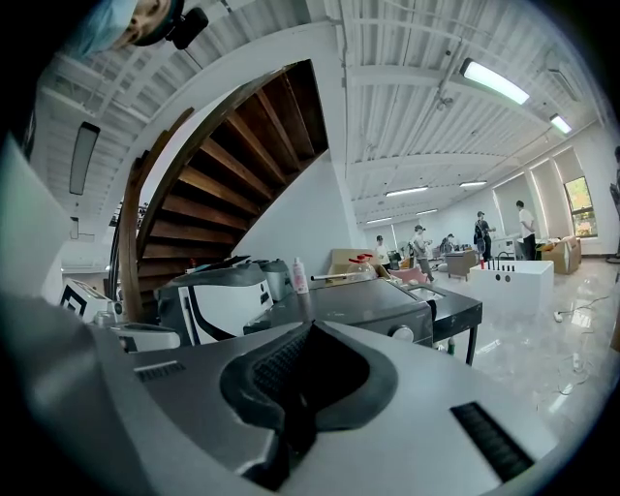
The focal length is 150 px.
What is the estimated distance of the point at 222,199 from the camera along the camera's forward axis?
1295mm

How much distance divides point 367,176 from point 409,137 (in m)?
1.263

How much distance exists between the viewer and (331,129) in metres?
1.361

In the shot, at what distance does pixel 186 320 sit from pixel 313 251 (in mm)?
1514

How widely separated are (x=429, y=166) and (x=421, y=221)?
2602 millimetres

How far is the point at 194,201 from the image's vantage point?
113.2 centimetres

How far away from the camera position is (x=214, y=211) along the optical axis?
138.8 centimetres

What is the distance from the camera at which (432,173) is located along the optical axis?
291.7cm

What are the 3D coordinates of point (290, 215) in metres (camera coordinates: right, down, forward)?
(-0.289, -0.442, 1.923)

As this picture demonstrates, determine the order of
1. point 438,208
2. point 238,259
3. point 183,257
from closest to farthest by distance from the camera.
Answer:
1. point 238,259
2. point 183,257
3. point 438,208

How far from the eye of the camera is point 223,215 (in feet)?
4.982

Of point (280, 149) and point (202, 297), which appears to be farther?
point (280, 149)

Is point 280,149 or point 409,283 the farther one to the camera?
point 409,283

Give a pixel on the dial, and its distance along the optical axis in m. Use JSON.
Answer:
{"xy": [401, 332], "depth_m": 0.315}

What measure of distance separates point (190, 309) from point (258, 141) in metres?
1.458

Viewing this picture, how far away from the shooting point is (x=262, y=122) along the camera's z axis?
0.999m

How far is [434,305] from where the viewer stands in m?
0.825

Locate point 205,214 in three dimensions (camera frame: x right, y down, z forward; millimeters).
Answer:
(-1068, -343, 1273)
